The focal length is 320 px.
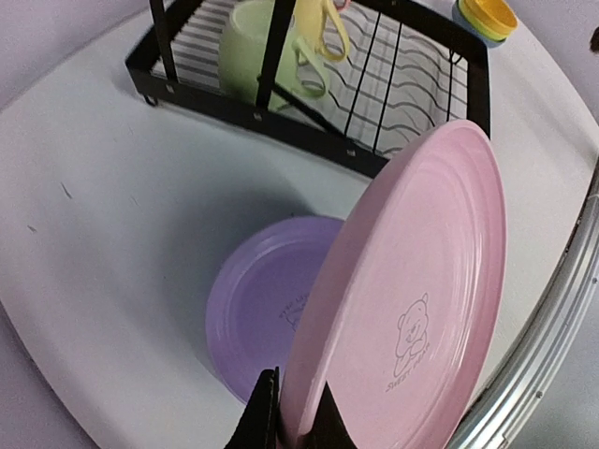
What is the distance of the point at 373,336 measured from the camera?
0.413ft

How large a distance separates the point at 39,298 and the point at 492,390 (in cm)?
57.1

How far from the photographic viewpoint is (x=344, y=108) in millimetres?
356

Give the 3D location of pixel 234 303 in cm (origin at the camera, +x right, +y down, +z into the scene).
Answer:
(-5.0, 7.5, 27.6)

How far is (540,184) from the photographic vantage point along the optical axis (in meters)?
0.41

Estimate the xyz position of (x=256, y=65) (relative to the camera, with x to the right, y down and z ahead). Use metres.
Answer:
(-0.029, -0.134, 0.253)

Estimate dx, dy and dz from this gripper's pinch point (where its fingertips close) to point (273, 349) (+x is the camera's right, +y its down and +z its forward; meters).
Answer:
(-0.015, 0.069, 0.187)

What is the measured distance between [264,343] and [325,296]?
0.762 feet

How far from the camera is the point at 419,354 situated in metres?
0.16

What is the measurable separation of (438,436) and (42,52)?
1.965 ft

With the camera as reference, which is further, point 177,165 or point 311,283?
point 177,165

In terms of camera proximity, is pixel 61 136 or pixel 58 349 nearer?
pixel 58 349

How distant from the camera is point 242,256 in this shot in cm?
27.9

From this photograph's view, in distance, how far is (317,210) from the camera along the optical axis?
0.34m

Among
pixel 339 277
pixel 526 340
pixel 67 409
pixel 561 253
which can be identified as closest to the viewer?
pixel 339 277

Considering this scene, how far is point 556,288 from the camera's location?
37.4cm

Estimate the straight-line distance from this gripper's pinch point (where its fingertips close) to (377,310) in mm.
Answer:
51

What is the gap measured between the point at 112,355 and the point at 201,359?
3.81 inches

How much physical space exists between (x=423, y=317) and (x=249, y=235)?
0.21 meters

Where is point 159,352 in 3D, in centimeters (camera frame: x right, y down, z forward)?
(-13.2, 13.4, 28.4)

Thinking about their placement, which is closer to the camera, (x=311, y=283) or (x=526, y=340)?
(x=311, y=283)

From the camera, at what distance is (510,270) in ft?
1.21

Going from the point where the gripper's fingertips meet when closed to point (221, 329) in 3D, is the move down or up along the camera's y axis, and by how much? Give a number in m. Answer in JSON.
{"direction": "down", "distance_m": 0.044}

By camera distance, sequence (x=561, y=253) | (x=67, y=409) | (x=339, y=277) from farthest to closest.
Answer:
1. (x=561, y=253)
2. (x=67, y=409)
3. (x=339, y=277)

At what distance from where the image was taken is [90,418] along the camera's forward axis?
0.25m

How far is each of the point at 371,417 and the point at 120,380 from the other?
266mm

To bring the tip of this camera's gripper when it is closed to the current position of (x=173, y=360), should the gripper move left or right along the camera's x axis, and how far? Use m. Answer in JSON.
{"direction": "left", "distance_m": 0.117}
